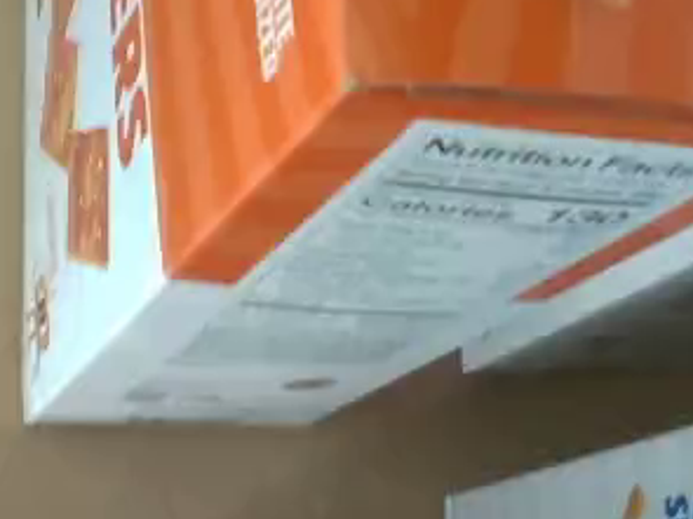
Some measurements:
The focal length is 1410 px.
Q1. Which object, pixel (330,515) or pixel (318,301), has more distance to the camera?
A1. pixel (330,515)

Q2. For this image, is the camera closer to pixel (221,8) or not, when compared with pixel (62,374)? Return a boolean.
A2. true

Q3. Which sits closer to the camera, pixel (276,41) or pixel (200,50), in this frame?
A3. pixel (276,41)

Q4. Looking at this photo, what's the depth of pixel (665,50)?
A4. 6.6 in

